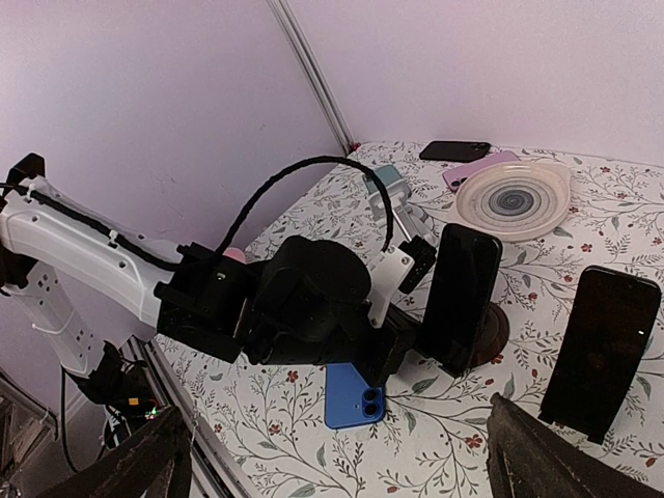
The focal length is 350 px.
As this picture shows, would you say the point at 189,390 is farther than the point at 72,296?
No

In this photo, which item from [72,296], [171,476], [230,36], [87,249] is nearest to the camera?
[171,476]

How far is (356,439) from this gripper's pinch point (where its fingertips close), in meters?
0.292

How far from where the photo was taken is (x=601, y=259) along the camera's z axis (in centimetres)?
35.8

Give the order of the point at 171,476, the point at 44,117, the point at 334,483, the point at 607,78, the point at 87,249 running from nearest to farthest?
1. the point at 171,476
2. the point at 87,249
3. the point at 334,483
4. the point at 607,78
5. the point at 44,117

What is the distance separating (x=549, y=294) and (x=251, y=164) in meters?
0.674

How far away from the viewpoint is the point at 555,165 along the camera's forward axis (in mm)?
482

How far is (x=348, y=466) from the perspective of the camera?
1.046 ft

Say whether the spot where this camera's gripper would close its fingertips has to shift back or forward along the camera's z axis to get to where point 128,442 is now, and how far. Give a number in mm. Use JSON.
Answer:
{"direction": "back", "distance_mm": 26}

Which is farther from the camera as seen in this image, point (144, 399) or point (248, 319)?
point (144, 399)

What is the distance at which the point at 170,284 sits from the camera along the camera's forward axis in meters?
0.256

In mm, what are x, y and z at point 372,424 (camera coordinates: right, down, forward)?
(43, 191, 346)

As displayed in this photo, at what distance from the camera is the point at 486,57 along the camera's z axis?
20.72 inches

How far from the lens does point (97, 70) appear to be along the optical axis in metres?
0.519

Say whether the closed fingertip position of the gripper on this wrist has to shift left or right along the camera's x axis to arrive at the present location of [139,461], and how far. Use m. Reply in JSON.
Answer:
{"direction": "left", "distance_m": 0.048}

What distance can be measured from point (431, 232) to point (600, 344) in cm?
33.3

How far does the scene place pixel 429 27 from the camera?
1.831 feet

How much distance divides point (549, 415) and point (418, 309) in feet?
0.713

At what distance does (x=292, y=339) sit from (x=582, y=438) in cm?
28.4

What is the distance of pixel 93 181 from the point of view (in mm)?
575

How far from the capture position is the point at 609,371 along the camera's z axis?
0.210 meters

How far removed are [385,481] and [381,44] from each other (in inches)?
29.66

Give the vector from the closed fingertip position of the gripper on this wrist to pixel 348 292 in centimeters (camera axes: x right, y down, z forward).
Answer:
(0.9, -2.1, 15.1)

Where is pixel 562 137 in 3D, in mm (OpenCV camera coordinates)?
(414, -197, 524)

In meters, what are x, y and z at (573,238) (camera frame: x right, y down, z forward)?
(0.325, -0.012, 0.403)

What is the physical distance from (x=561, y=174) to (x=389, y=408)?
425mm

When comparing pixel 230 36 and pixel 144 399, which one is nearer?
pixel 144 399
